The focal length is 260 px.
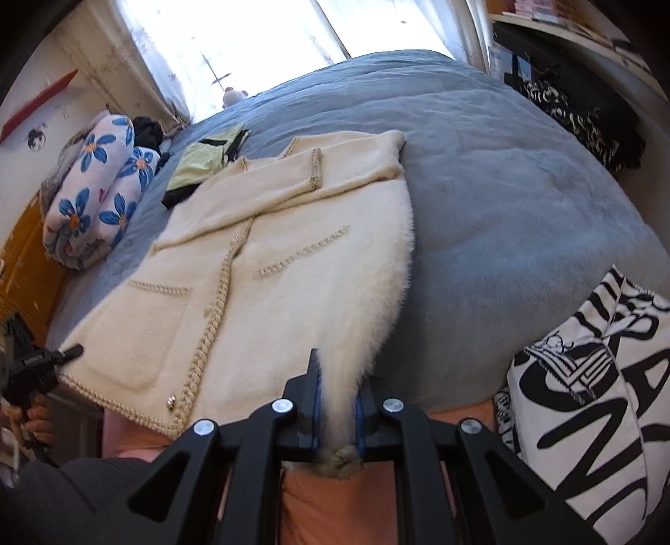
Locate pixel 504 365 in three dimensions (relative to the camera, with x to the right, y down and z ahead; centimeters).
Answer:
(14.9, 6.8, 18.6)

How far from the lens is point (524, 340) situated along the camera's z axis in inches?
7.34

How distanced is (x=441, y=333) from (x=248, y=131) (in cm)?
84.2

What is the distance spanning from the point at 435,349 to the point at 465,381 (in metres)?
0.041

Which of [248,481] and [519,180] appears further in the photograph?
[519,180]

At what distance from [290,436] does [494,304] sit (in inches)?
8.85

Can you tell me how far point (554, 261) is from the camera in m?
0.211

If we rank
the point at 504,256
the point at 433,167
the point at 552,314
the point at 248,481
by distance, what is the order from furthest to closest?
the point at 433,167
the point at 504,256
the point at 552,314
the point at 248,481

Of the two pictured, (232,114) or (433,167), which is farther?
(232,114)

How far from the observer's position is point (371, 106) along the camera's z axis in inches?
21.72

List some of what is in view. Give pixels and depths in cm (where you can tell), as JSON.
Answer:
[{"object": "blue-grey bed cover", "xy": [524, 180], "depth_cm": 29.2}, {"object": "rolled blue-flowered blanket", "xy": [96, 189]}, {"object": "black-and-white printed cloth", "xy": [595, 386]}]

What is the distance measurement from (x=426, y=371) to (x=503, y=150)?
0.415 m

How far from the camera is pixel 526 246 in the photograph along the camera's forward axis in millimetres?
238

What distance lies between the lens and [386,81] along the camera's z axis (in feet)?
2.058

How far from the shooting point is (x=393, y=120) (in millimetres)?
486

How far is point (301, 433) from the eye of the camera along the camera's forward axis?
0.069 m

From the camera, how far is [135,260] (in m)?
0.562

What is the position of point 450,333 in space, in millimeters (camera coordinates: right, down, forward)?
(105, 40, 217)
